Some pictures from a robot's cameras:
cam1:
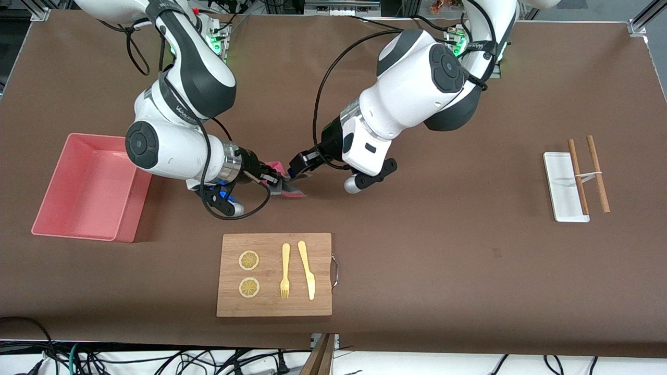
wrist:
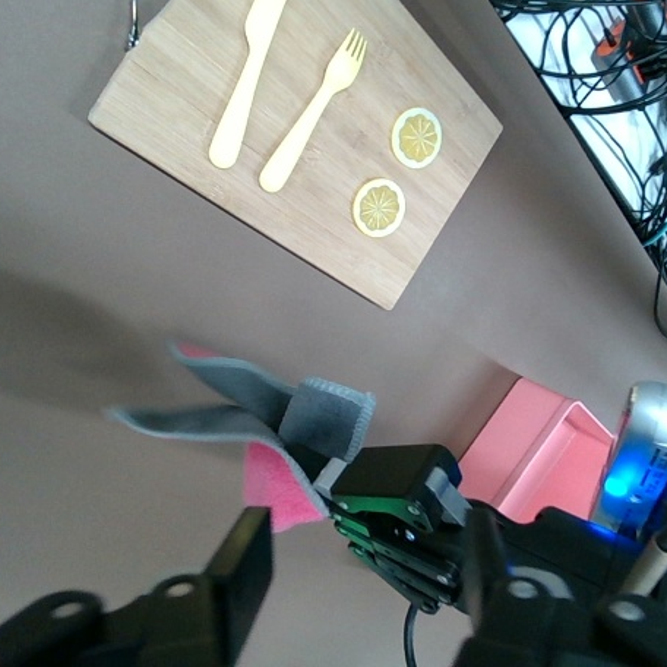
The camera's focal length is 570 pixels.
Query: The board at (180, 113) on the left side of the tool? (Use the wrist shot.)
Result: Yep.
